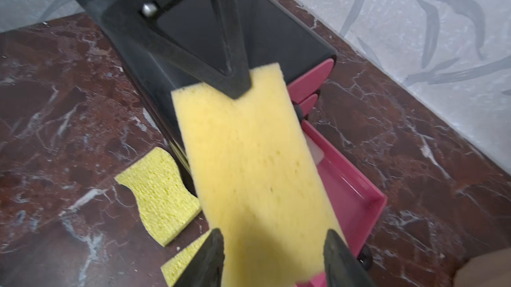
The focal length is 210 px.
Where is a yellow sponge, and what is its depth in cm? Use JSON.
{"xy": [168, 206], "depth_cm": 27.4}
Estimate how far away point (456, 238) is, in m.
0.330
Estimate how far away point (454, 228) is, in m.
0.339
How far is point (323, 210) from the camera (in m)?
0.115
